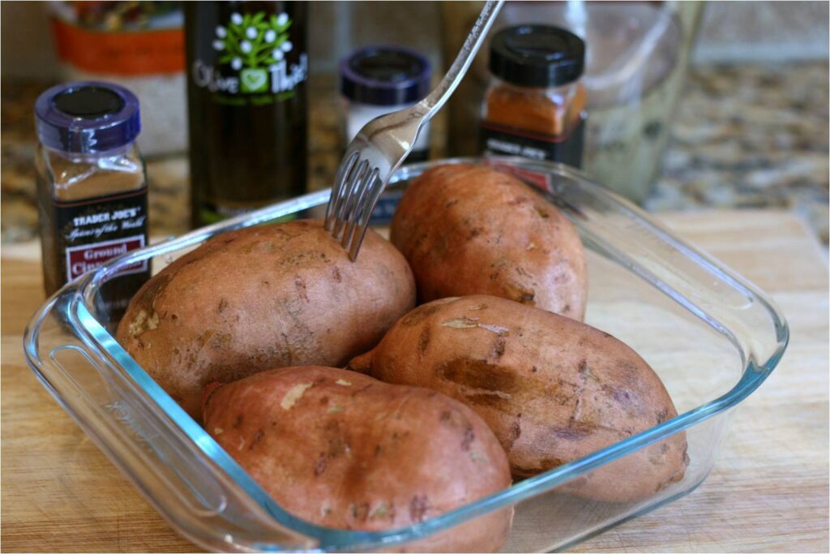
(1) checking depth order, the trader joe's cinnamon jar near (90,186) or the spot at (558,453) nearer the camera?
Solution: the spot at (558,453)
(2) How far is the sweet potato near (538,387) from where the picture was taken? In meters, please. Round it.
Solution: 0.60 meters
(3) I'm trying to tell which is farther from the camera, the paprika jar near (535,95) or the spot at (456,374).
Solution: the paprika jar near (535,95)
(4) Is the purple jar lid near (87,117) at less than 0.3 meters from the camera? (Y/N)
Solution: N
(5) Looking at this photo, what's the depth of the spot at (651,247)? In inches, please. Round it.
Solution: 29 inches
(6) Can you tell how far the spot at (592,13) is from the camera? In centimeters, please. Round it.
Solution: 88 centimeters
